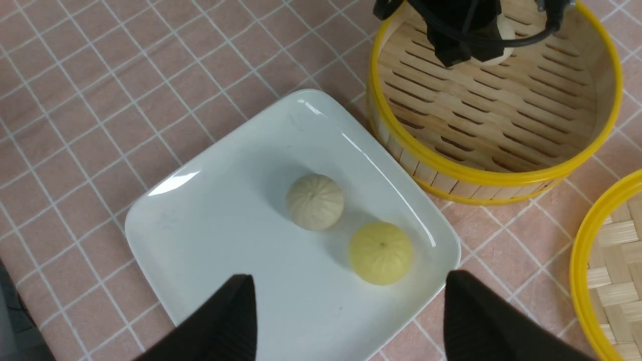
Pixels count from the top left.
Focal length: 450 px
### I need to know: is the spot at (222, 55) over 0.4m from the camera? Format: JSON
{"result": true}

### I need to know: is the spot at (553, 208) over 1m from the camera? Format: JSON
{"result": false}

### I need to know: is the spot at (602, 155) over 0.2m from the camera? Format: JSON
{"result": true}

### I need to know: is the spot at (212, 162) over 0.6m from the camera? Format: JSON
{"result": false}

